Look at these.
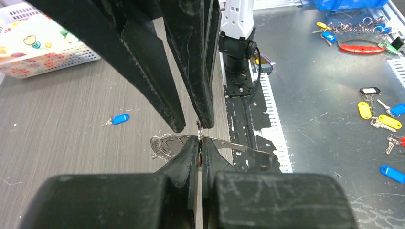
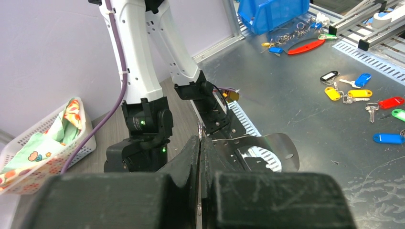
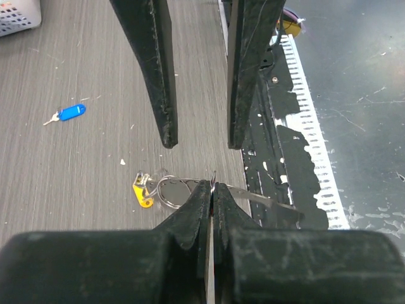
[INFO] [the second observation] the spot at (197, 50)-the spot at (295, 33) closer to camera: The spot at (295, 33).
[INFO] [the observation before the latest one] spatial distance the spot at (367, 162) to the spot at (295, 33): 49.9 centimeters.
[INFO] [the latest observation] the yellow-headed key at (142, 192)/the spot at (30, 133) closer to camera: The yellow-headed key at (142, 192).
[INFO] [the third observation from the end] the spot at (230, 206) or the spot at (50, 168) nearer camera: The spot at (230, 206).
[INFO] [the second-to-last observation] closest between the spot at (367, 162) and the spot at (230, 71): The spot at (367, 162).
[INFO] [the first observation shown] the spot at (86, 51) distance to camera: 60.8 centimeters.
